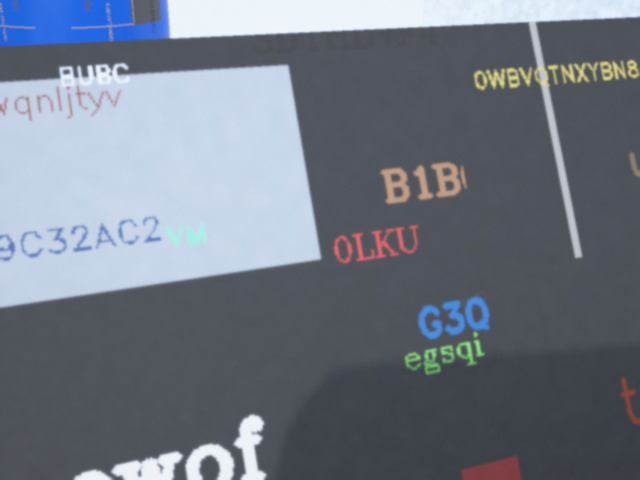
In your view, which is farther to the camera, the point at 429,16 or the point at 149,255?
the point at 429,16

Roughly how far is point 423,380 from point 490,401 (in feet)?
0.033

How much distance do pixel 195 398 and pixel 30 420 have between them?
0.059ft

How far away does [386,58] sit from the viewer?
102 mm

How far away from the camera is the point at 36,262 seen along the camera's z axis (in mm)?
85

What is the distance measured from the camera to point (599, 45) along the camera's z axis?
11.3cm

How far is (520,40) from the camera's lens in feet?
0.358

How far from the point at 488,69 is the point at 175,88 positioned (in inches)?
1.74

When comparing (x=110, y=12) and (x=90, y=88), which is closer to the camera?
(x=90, y=88)

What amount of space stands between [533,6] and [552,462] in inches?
178.27

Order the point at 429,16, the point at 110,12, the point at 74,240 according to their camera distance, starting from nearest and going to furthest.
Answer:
the point at 74,240
the point at 110,12
the point at 429,16

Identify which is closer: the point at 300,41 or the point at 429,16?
the point at 300,41

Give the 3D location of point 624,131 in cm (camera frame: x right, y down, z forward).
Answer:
(4.5, -1.6, 11.3)

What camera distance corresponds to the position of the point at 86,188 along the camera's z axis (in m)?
0.088

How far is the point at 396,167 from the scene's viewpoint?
0.329 ft

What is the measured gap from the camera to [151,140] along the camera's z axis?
9.1cm

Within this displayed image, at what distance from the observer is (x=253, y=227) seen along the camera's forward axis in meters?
0.093

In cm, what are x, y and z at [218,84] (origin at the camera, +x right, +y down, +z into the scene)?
(-1.3, -1.9, 9.4)

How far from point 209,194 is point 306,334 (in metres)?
0.021

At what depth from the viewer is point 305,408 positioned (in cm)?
9.2

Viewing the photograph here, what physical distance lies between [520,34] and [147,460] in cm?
7.7

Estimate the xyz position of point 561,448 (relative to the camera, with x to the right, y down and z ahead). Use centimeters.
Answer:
(3.3, 2.8, 10.2)

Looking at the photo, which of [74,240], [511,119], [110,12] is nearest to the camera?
[74,240]
